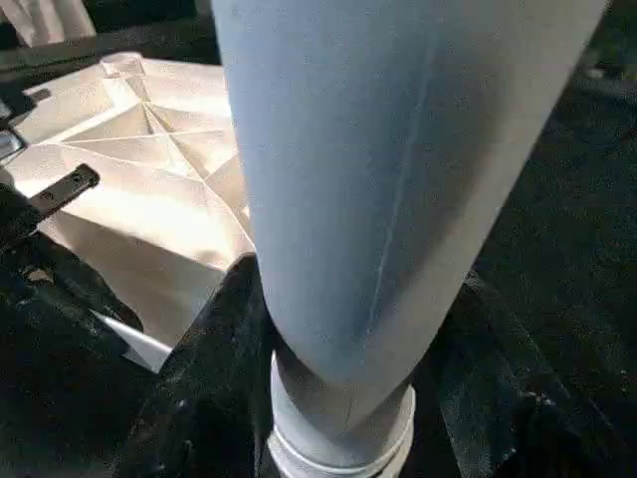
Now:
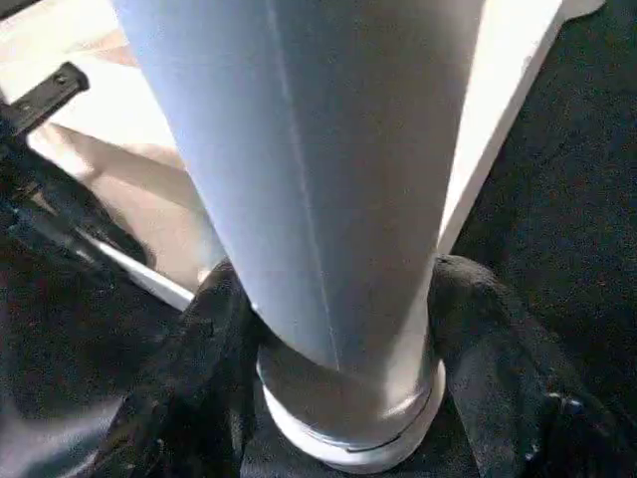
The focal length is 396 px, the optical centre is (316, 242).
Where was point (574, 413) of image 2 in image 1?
on the gripper
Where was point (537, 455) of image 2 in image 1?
on the gripper
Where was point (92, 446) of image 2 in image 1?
out of view
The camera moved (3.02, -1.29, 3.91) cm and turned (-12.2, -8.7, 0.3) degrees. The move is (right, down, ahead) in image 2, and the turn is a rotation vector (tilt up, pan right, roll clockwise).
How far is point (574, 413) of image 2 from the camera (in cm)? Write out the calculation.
Match in image 1: it moves with the camera, so can't triangulate
Depth by eye ≈ 5.7 cm
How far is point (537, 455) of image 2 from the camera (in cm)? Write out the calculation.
Match in image 1: it moves with the camera, so can't triangulate
Depth by eye ≈ 6.2 cm
